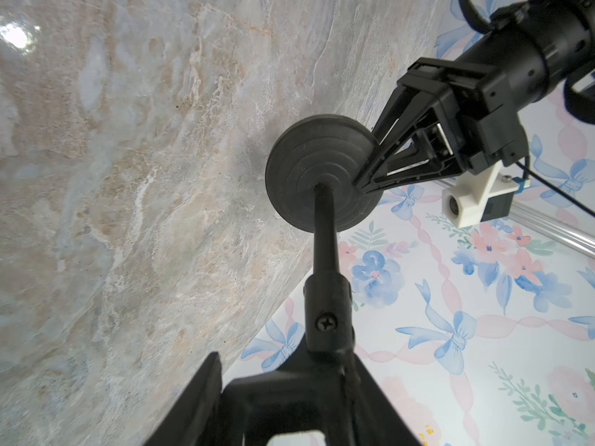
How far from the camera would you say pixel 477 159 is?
0.186 m

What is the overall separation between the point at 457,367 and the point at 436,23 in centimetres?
68.4

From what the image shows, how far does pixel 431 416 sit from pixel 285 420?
644 mm

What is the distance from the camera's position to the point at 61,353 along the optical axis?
22.2cm

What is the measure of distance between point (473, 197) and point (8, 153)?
340 mm

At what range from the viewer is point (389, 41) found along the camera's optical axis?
39.9 centimetres

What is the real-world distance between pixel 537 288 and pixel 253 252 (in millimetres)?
720

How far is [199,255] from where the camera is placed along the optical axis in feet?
1.000

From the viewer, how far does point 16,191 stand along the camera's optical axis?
144 mm

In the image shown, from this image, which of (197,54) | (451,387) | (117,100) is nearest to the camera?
(117,100)

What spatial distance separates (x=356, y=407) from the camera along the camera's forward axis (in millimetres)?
70

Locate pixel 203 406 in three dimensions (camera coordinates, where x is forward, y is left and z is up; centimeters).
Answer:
(6.6, 2.5, -4.6)

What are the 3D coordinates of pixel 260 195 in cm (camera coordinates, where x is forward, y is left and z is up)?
(33.9, 5.1, 3.5)

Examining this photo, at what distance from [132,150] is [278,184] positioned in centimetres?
11.8

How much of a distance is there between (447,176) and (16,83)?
0.279m

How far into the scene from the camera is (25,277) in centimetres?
16.9

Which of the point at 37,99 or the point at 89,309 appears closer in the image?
the point at 37,99

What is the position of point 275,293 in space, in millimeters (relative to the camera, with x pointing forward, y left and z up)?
(578, 53, -153)

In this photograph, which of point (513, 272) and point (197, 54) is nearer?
point (197, 54)

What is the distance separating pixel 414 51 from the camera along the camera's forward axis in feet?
1.633

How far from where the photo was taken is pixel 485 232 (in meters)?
0.737

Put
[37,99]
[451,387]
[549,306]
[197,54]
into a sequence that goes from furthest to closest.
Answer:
1. [549,306]
2. [451,387]
3. [197,54]
4. [37,99]

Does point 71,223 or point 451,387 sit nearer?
point 71,223
